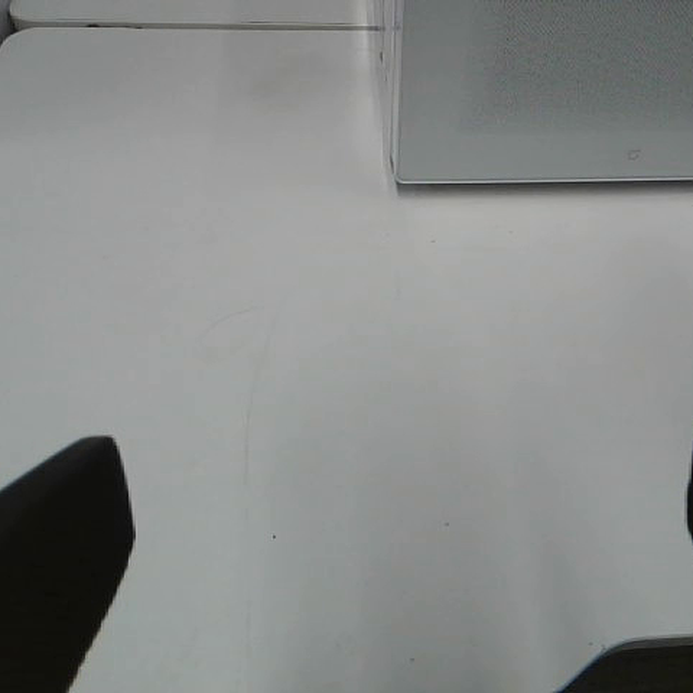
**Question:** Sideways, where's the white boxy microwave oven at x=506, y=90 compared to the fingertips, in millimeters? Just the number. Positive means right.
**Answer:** 68

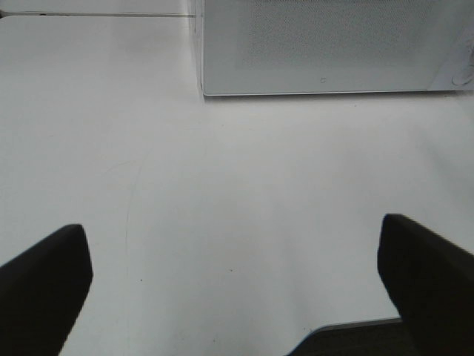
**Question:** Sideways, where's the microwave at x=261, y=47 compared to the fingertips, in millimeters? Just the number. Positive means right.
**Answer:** 38

